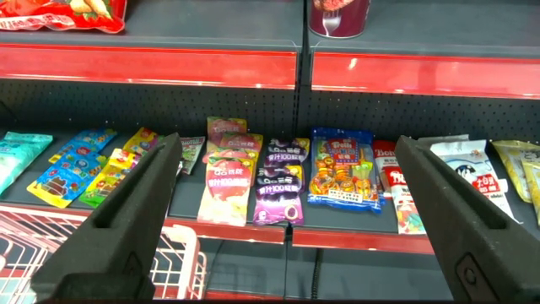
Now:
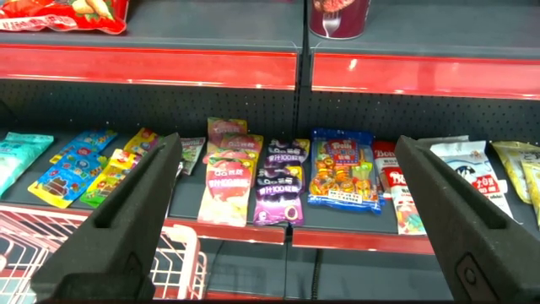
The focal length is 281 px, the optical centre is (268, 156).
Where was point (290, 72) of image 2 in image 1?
[290, 71]
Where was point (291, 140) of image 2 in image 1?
[291, 139]
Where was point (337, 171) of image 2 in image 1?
[337, 170]
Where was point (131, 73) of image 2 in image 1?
[130, 73]
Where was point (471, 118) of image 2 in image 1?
[471, 117]
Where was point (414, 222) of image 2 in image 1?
[414, 222]
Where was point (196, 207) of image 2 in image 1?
[195, 206]
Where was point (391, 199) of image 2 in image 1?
[391, 199]
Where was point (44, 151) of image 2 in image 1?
[43, 151]
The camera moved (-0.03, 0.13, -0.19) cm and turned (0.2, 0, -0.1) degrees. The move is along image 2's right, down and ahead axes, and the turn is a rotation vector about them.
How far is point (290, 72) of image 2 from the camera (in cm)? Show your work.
Match in image 1: (290, 71)
Lens distortion: small
Corrected for the turn = (290, 71) rotated by (-0.2, 0, 0.1) degrees = (290, 72)
Shift in x = 290 - 290 = 0 px, too small to triangulate
Estimated depth: about 34.8 cm
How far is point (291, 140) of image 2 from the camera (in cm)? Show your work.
Match in image 1: (291, 139)
Lens distortion: small
Corrected for the turn = (291, 139) rotated by (-0.2, 0, 0.1) degrees = (291, 140)
Shift in x = 291 - 291 = 0 px, too small to triangulate
Estimated depth: about 77.3 cm
